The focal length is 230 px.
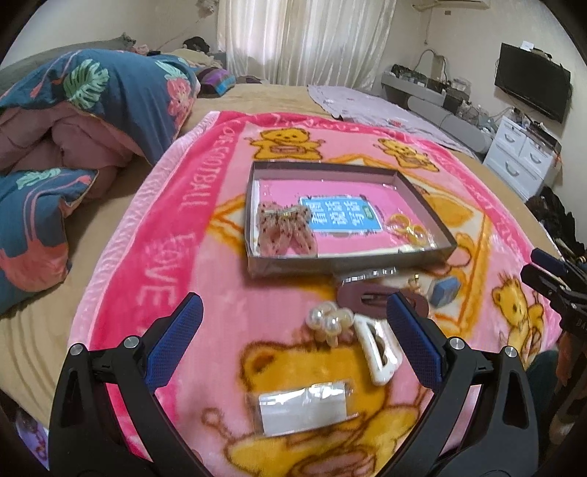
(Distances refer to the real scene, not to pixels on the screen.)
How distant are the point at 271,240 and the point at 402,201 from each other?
0.29 meters

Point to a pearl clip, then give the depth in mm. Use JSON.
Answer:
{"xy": [330, 323], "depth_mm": 190}

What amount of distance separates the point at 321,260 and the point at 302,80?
2.73 meters

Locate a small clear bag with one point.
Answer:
(303, 407)

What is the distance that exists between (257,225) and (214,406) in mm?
236

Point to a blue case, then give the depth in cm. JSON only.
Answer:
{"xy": [444, 290], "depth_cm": 22.4}

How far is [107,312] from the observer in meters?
0.18

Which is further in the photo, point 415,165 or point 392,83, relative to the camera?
point 392,83

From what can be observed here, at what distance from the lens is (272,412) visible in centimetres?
13.3

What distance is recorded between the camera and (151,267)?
24.8 centimetres

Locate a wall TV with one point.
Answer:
(532, 81)

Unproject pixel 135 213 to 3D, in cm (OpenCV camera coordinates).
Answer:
(-26.0, -3.4, 30.8)

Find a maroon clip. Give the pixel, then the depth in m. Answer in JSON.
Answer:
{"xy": [371, 299], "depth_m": 0.213}

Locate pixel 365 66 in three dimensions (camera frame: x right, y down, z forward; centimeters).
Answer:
(92.9, -211.9, 217.9)

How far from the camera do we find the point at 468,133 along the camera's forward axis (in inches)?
52.57

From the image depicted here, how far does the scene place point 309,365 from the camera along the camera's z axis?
0.18 m

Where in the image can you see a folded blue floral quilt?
[73, 128]

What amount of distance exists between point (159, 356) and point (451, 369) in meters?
0.10

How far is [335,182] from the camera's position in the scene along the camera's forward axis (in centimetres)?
43.2

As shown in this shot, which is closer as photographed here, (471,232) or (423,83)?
(471,232)

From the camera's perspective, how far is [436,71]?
81.36 inches

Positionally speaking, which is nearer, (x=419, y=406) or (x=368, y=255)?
(x=419, y=406)

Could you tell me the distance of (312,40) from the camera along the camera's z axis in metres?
1.89
